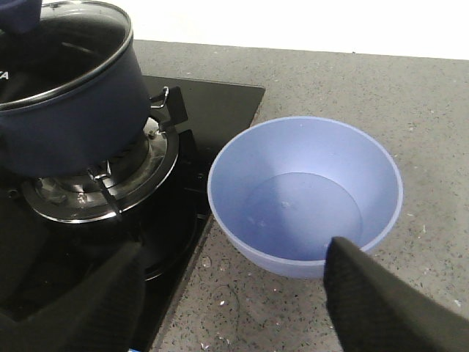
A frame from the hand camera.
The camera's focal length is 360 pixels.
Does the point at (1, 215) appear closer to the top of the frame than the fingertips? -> Yes.
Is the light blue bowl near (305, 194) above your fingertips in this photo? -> Yes.
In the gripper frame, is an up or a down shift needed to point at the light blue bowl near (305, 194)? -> In the tool frame, the vertical direction toward the light blue bowl near (305, 194) is down.
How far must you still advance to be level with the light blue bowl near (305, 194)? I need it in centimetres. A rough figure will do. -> The axial distance from the jaws to the light blue bowl near (305, 194) is 22 centimetres.
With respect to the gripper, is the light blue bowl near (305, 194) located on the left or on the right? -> The side of the gripper that the light blue bowl near (305, 194) is on is the right.
